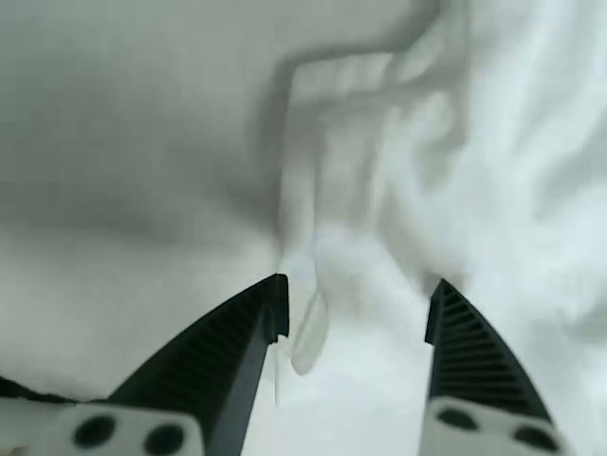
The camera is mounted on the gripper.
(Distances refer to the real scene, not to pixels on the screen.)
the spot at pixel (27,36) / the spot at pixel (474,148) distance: 5 inches.
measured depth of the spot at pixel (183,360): 4 inches.
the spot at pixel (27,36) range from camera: 4 inches.
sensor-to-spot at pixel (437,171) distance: 5 inches.
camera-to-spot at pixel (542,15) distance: 4 inches.
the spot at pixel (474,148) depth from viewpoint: 5 inches.
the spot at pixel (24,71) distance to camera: 4 inches.
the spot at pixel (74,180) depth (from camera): 5 inches.
